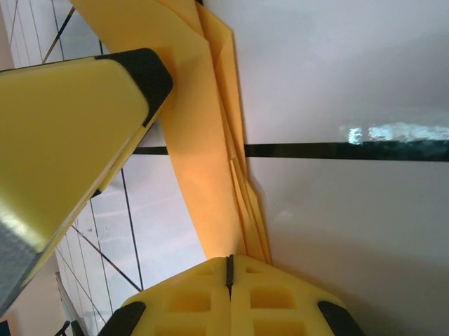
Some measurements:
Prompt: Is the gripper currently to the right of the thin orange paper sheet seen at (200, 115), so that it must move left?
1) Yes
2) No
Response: 1)

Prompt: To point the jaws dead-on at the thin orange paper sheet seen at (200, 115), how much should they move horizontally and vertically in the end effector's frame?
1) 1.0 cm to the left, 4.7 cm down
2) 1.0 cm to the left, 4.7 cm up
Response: 2)

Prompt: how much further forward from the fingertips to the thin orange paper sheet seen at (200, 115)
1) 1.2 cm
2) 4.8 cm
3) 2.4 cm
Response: 3)

